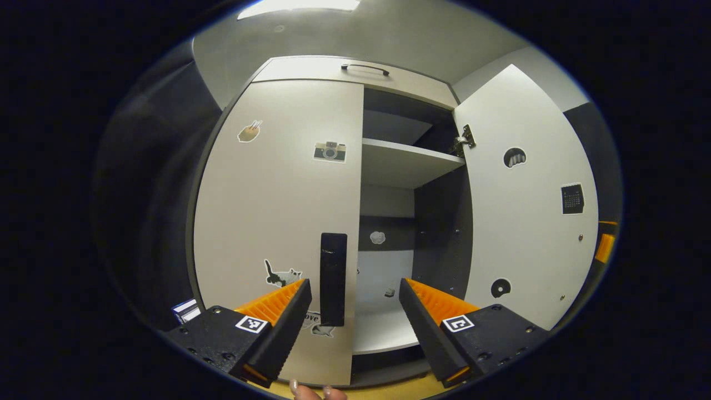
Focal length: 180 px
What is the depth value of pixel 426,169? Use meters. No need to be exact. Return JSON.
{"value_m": 0.40}
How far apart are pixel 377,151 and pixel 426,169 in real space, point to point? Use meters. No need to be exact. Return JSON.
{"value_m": 0.15}
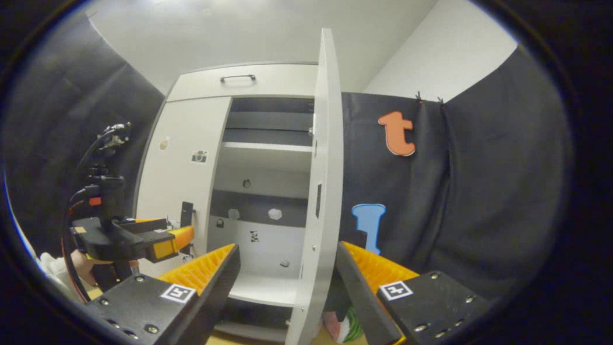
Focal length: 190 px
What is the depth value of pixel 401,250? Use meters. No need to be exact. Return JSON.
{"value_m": 0.64}
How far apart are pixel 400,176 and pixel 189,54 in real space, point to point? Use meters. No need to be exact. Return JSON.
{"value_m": 2.11}
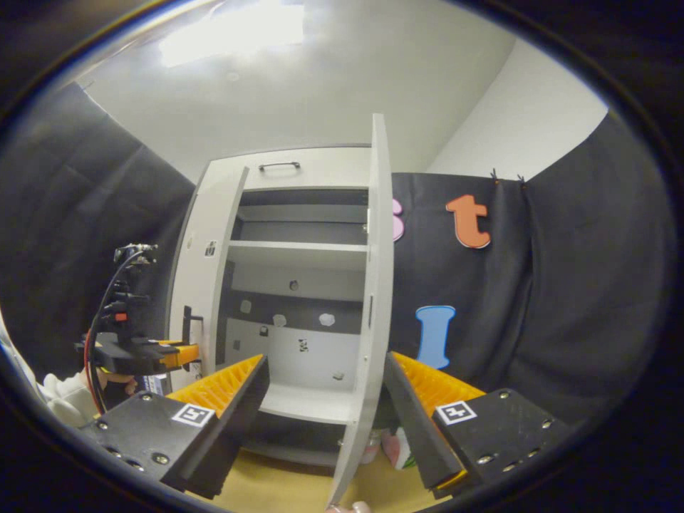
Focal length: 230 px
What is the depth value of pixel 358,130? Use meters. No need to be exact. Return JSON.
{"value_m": 1.61}
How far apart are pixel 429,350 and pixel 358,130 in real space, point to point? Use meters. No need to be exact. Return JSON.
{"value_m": 1.81}
